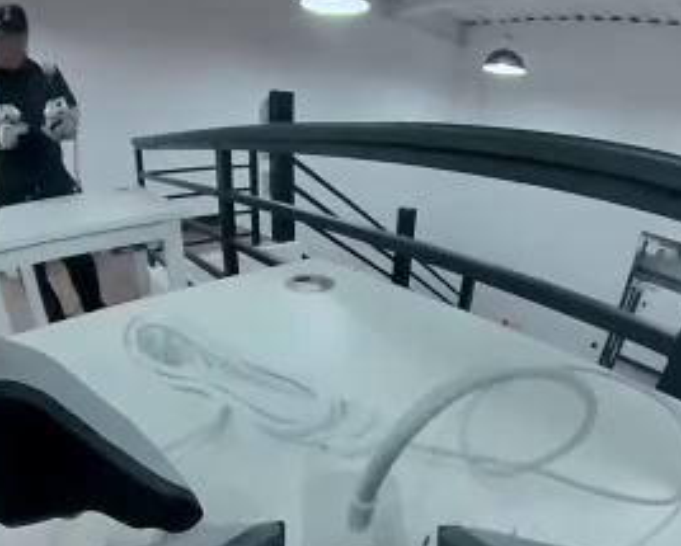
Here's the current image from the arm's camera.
Tell me if the point at (555, 270) is nearer to the camera than 8 m. Return a boolean. -> true
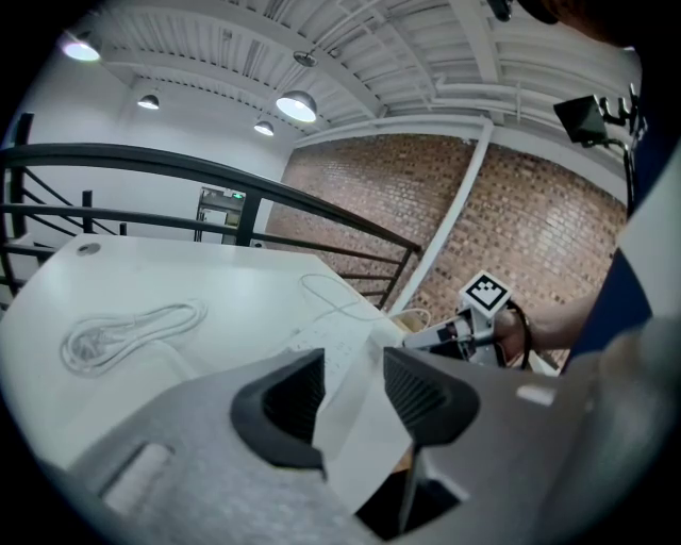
Tell me if the strip at (330, 342) is nearer to the camera than 0.2 m. Return a boolean. -> false
